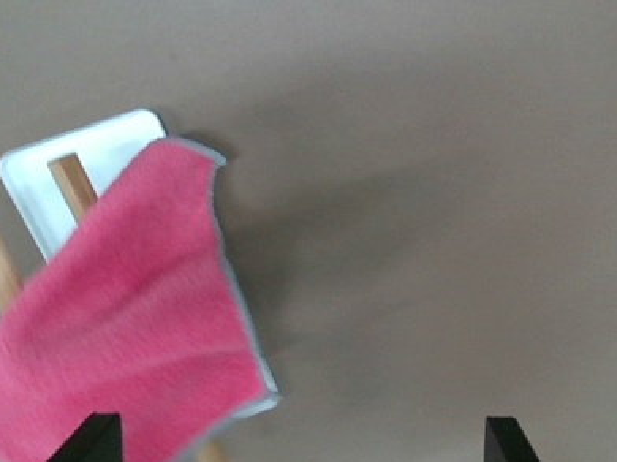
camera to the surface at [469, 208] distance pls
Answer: That's 0.437 metres.
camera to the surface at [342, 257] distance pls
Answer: That's 0.444 metres.
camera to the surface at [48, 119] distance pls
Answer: That's 0.397 metres.
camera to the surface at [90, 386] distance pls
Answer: That's 0.302 metres.
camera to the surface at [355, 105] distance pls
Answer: That's 0.406 metres.
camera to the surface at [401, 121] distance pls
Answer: That's 0.411 metres.
